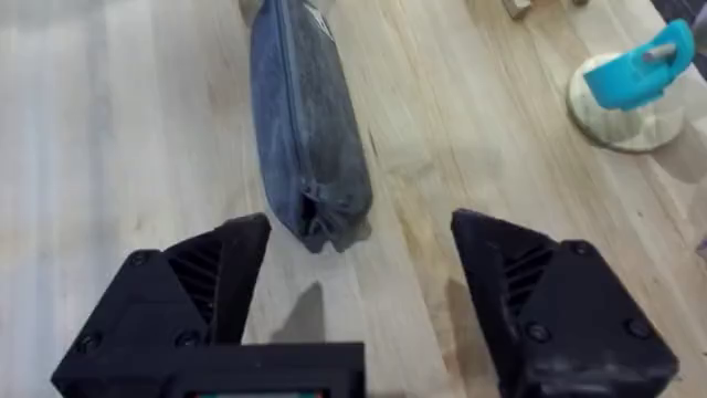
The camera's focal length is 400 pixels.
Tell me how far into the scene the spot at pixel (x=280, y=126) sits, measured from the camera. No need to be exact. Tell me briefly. Somewhere near 11 inches.
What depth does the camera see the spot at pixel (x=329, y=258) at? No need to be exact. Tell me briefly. Somewhere near 13 inches.
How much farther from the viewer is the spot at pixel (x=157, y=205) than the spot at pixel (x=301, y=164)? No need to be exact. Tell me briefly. 3 inches more distance.
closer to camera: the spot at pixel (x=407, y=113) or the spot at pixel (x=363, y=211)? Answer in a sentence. The spot at pixel (x=363, y=211) is the nearer one.
